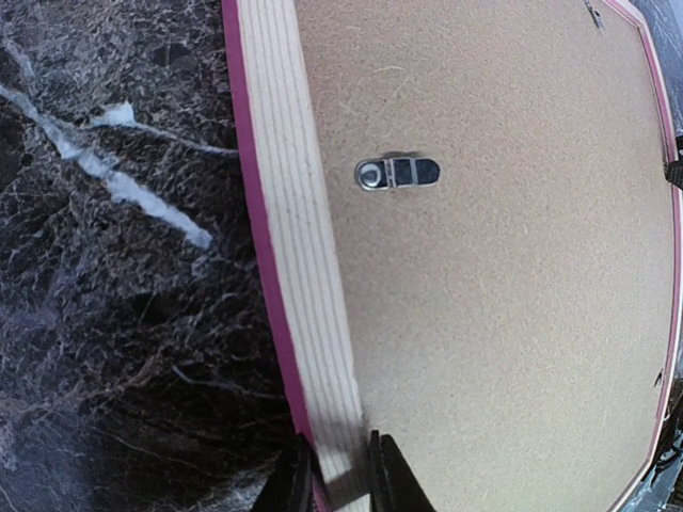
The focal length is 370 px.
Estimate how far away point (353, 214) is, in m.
0.094
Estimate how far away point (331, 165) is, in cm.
9.1
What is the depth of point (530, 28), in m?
0.123
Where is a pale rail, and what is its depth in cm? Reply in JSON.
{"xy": [287, 213], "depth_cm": 7.8}
